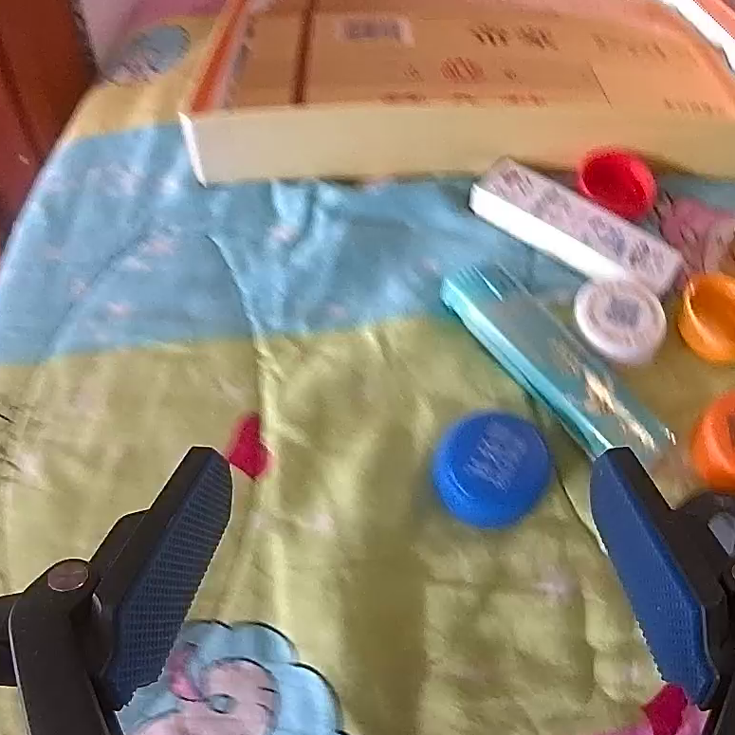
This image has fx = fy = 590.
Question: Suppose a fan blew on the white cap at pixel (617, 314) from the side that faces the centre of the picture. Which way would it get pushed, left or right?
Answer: right

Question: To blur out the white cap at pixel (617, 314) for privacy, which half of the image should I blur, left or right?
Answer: right

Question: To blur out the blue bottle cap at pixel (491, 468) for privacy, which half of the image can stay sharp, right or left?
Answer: left

